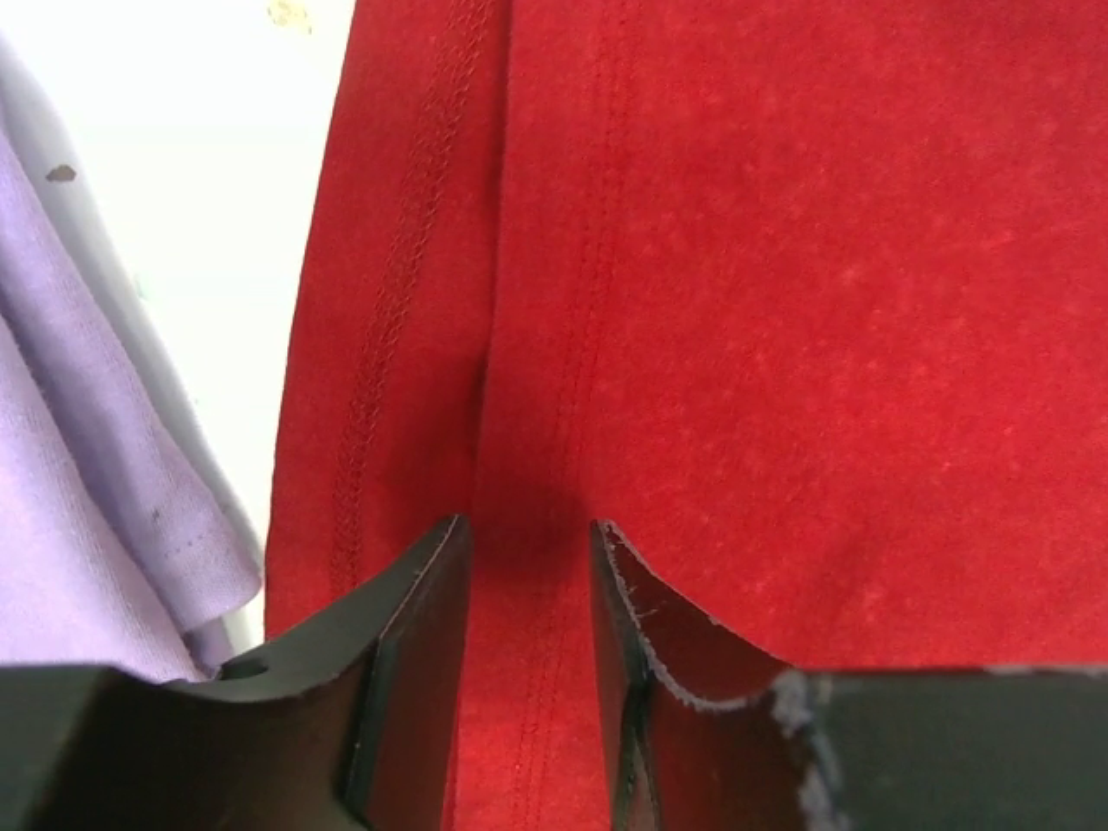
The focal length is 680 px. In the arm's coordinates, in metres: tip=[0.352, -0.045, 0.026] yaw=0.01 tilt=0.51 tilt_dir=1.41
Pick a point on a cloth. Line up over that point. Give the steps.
Cloth: at (729, 277)
Spot straight below the gripper: (526, 520)
Error right in the image ≈ 0.044 m
Error up in the image ≈ 0.054 m
Image right, in the arm's axes = (cos(yaw), sin(yaw)) = (cos(0.01), sin(0.01)) = (1.000, 0.010)
Image up, in the arm's axes = (-sin(yaw), cos(yaw)) = (-0.010, 1.000)
Move = error right * image right + error up * image up = 0.044 * (1.000, 0.010) + 0.054 * (-0.010, 1.000) = (0.043, 0.054) m
Target = tip + move = (0.352, -0.045) + (0.043, 0.054) = (0.395, 0.009) m
Distance to move = sqrt(0.043^2 + 0.054^2) = 0.069 m
Lined up before the move (within 0.02 m)? 0.069 >= 0.02, so no
